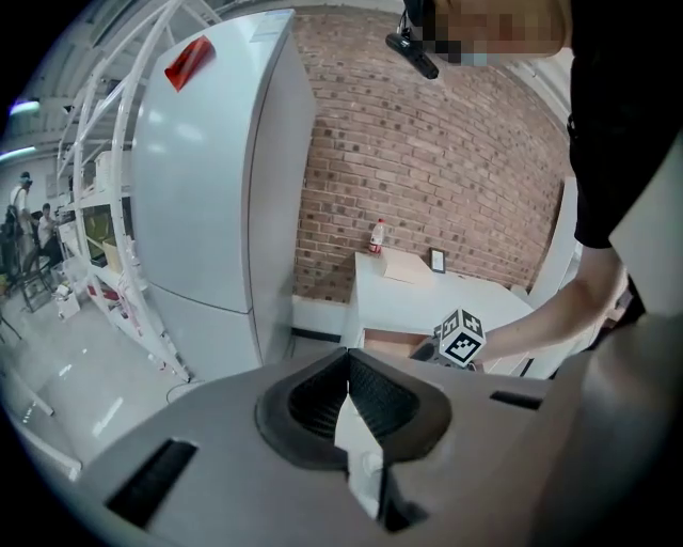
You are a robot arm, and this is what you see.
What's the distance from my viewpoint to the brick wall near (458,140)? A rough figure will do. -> 0.70 m.
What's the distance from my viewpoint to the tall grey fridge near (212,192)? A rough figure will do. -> 0.29 m.
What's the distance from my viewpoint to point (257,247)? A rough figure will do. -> 0.45 m.
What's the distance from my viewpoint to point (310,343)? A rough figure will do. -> 1.19 m.
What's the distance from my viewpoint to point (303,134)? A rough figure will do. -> 0.57 m.
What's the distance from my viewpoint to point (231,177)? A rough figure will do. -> 0.28 m.
